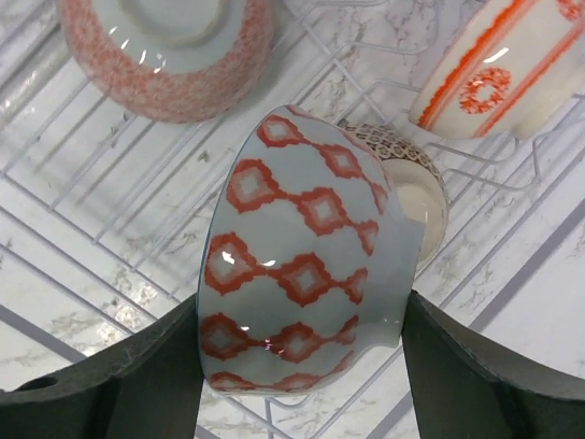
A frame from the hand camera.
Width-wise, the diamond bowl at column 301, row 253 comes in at 6.6 cm.
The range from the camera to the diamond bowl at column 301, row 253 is 11.7 cm.
